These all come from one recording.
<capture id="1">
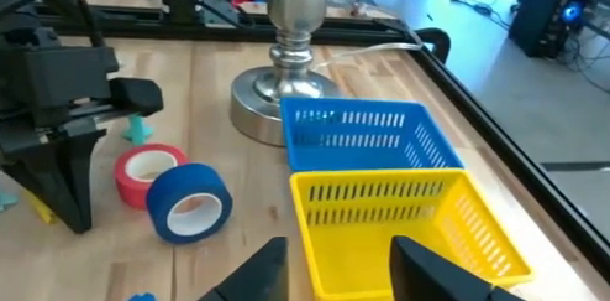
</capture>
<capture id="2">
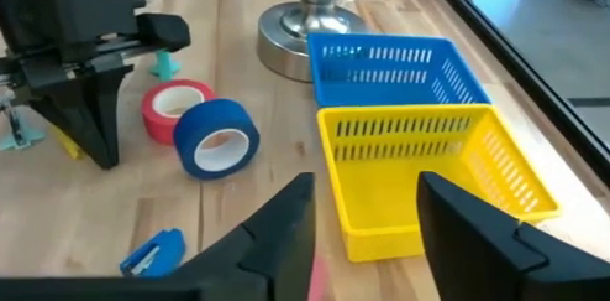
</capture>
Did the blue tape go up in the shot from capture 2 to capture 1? no
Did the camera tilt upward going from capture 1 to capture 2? no
